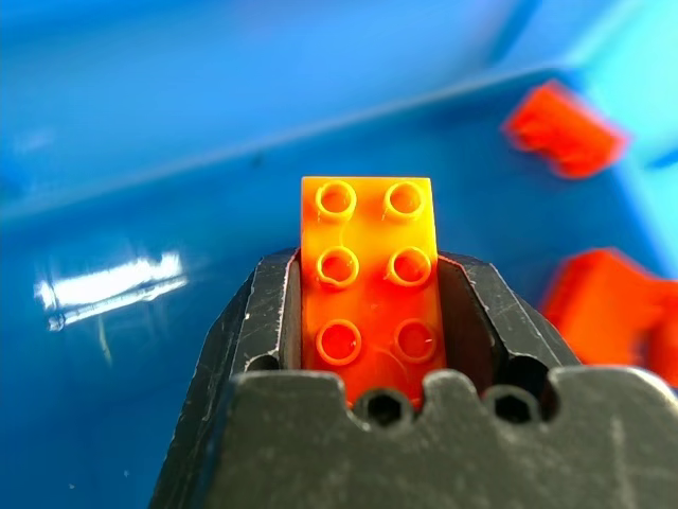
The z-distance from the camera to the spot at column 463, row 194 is 130 mm.
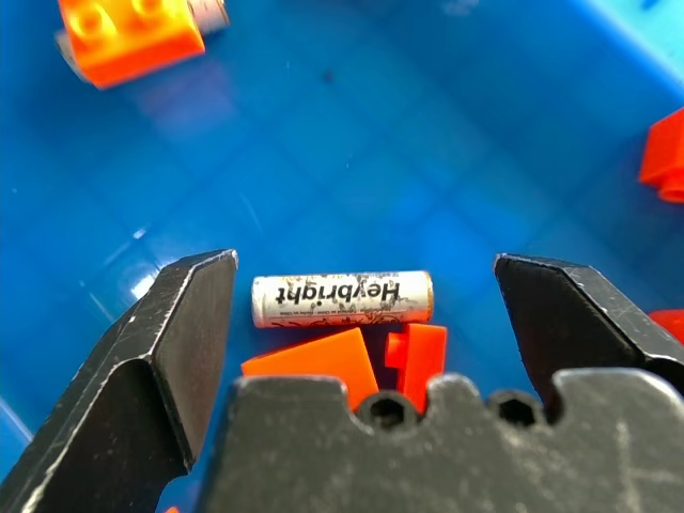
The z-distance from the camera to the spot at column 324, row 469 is 43 mm.
